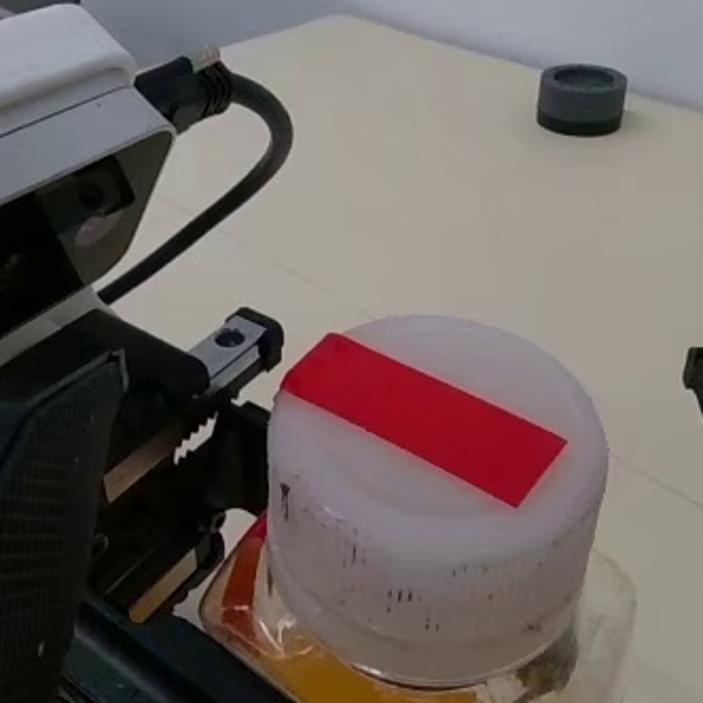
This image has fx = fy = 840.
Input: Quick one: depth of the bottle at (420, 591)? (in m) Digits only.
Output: 0.08
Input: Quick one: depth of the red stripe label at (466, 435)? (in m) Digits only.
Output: 0.09
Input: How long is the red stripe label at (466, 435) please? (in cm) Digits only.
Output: 3
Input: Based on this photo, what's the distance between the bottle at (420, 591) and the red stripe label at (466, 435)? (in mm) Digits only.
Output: 18
